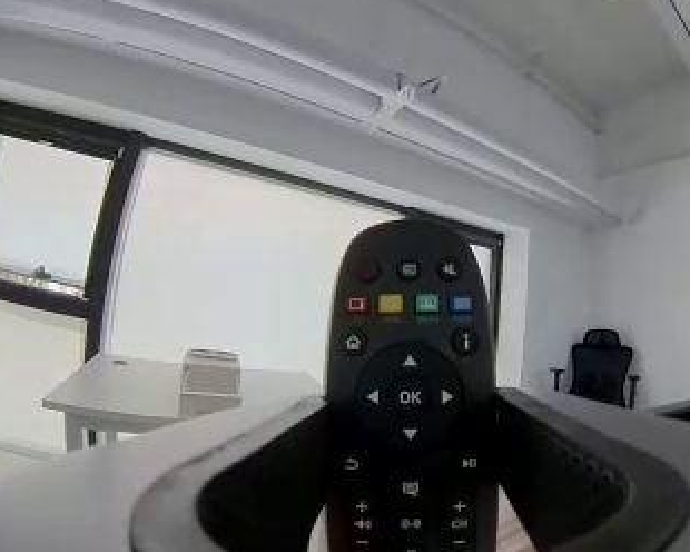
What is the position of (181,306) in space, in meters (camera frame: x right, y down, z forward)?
(-0.845, 0.164, 1.712)

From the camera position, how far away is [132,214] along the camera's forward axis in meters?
1.614

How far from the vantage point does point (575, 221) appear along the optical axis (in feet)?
8.287

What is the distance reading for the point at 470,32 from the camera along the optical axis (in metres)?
1.904

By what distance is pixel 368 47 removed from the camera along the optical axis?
161.0 cm

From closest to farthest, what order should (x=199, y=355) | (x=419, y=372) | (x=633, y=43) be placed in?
(x=419, y=372), (x=199, y=355), (x=633, y=43)

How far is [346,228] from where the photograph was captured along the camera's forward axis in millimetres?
2064

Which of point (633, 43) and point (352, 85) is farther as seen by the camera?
point (633, 43)

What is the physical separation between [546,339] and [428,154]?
169.3cm

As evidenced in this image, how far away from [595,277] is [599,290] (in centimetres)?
13.5

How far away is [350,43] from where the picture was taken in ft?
5.145

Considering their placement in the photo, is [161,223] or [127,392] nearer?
[127,392]

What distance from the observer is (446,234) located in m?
0.102

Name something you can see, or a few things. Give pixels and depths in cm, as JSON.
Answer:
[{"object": "remote control", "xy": [410, 426], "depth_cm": 9.9}]

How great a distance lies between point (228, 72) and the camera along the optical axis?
124.2 cm

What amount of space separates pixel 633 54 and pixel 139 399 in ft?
12.117

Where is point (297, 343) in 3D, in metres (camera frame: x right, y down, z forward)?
(-0.275, 0.387, 1.938)

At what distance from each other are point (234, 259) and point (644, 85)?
3658 mm
